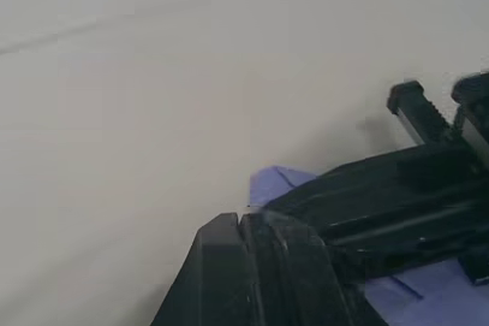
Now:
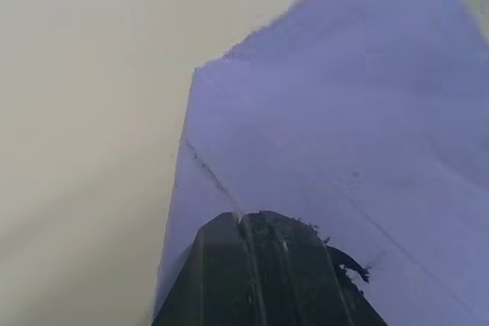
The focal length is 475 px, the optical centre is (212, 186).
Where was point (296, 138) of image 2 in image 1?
hidden
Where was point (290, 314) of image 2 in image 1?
on the gripper
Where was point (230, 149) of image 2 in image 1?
hidden
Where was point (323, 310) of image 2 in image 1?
on the gripper
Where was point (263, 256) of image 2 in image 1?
on the gripper
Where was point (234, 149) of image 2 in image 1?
hidden
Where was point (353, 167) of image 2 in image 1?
hidden
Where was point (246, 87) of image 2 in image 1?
hidden
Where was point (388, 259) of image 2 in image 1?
out of view
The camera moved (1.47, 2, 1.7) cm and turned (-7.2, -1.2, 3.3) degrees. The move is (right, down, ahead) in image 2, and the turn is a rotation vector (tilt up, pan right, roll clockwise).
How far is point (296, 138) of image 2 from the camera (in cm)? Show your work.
Match in image 1: hidden, so can't triangulate
Depth ≈ 11.4 cm
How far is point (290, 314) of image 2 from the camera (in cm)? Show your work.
Match in image 1: it moves with the camera, so can't triangulate
Depth ≈ 6.2 cm
